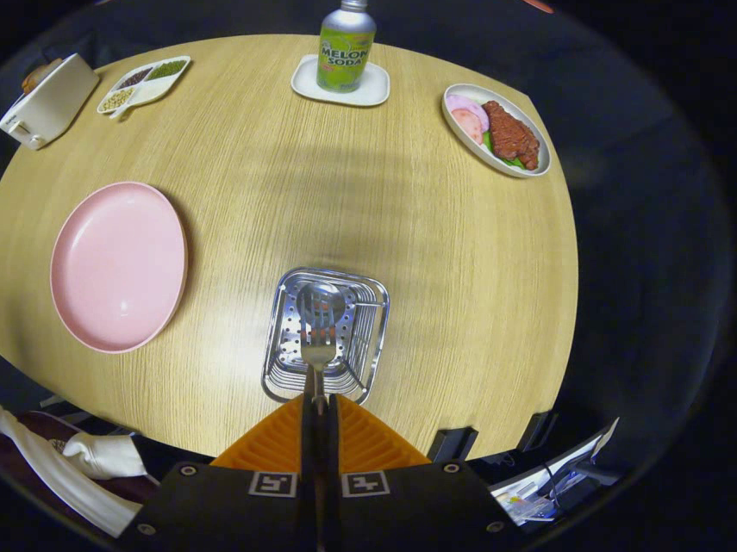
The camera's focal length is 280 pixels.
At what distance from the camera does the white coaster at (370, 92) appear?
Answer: 30.2 cm
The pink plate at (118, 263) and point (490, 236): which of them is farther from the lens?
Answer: point (490, 236)
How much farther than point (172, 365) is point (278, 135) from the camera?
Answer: 5.6 cm
